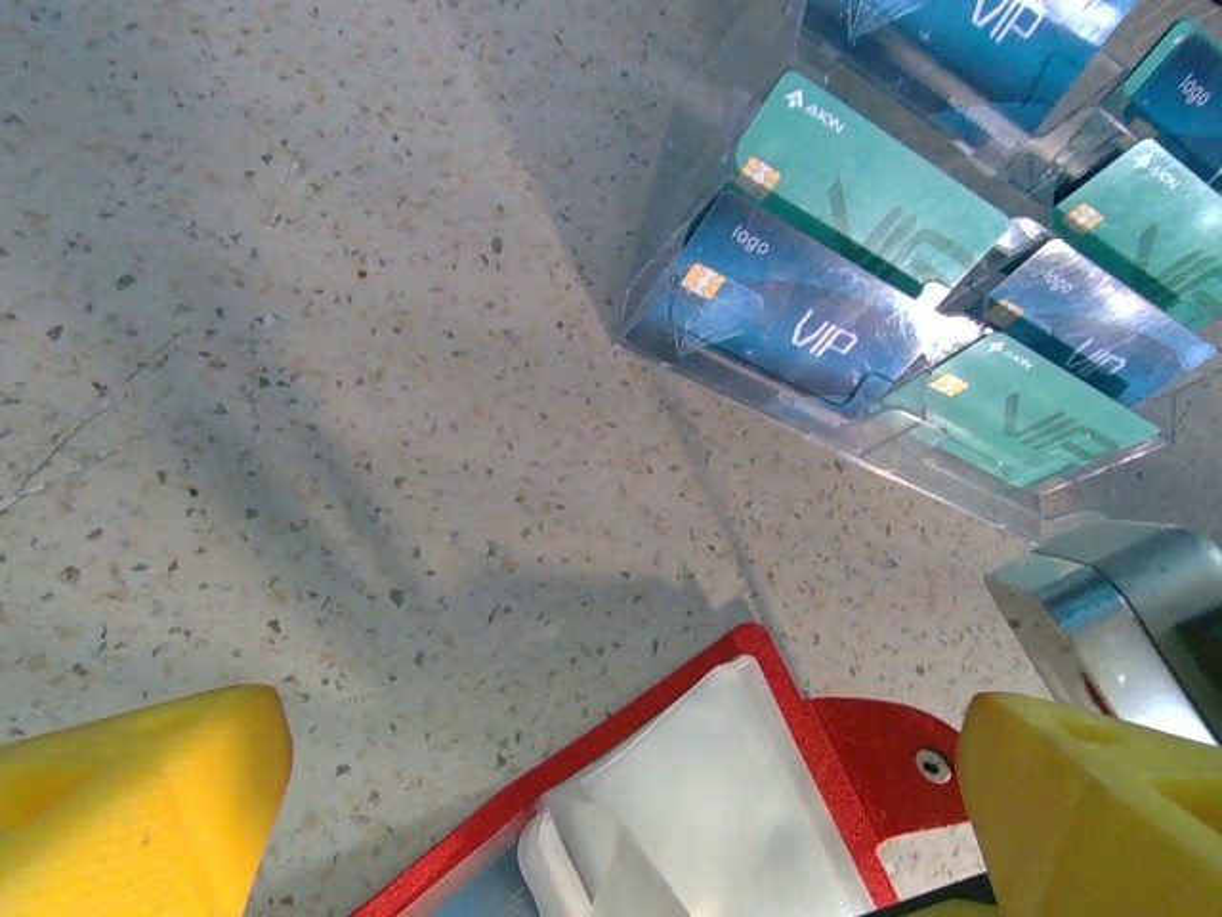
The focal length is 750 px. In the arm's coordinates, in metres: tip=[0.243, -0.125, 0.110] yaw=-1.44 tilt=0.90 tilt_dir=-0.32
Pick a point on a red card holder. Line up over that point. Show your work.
Red card holder: at (863, 746)
Where the gripper would land: (421, 714)
Gap right in the picture ≈ 0.133 m
Gap up in the picture ≈ -0.009 m
Picture right, in the arm's axes = (cos(yaw), sin(yaw)) = (cos(-1.44), sin(-1.44)) = (0.130, -0.991)
Picture up, in the arm's axes = (-sin(yaw), cos(yaw)) = (0.991, 0.130)
Move = gap right * picture right + gap up * picture up = 0.133 * (0.130, -0.991) + (-0.009) * (0.991, 0.130) = (0.008, -0.133) m
Target = tip + move = (0.243, -0.125) + (0.008, -0.133) = (0.251, -0.258) m
Length of the move = sqrt(0.008^2 + (-0.133)^2) = 0.133 m
Already lined up (within 0.02 m)? 0.133 >= 0.02, so no
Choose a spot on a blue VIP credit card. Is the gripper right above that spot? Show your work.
Blue VIP credit card: at (1058, 304)
Where the gripper would land: (421, 714)
Gap right in the picture ≈ 0.178 m
Gap up in the picture ≈ 0.125 m
Picture right, in the arm's axes = (cos(yaw), sin(yaw)) = (cos(-1.44), sin(-1.44)) = (0.130, -0.991)
Picture up, in the arm's axes = (-sin(yaw), cos(yaw)) = (0.991, 0.130)
Move = gap right * picture right + gap up * picture up = 0.178 * (0.130, -0.991) + 0.125 * (0.991, 0.130) = (0.147, -0.160) m
Target = tip + move = (0.243, -0.125) + (0.147, -0.160) = (0.390, -0.285) m
Length of the move = sqrt(0.147^2 + (-0.160)^2) = 0.217 m
Lined up (within 0.02 m)? 0.217 >= 0.02, so no
